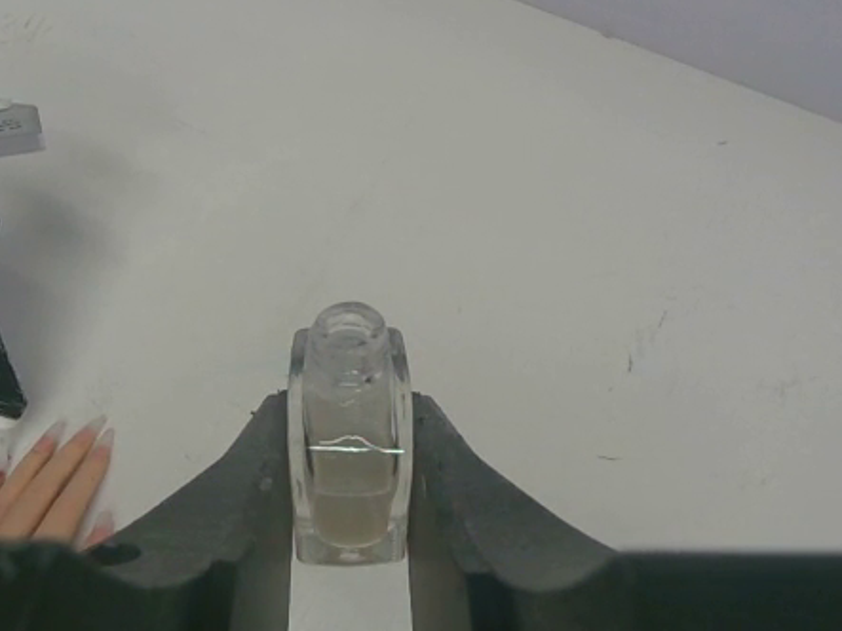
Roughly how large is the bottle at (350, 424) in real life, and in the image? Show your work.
Actual span ~ 4.4 cm
Endpoints: (350, 303), (350, 563)
Span in the image = 563 - 303 = 260 px
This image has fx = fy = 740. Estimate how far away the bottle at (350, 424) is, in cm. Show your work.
Depth = focal length * actual span / span in the image = 740 * 4.4 / 260 = 12.5 cm
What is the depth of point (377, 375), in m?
0.119
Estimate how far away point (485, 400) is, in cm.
47.5
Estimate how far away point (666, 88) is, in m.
0.602
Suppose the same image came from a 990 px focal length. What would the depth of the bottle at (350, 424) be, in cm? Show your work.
Depth = focal length * actual span / span in the image = 990 * 4.4 / 260 = 16.8 cm
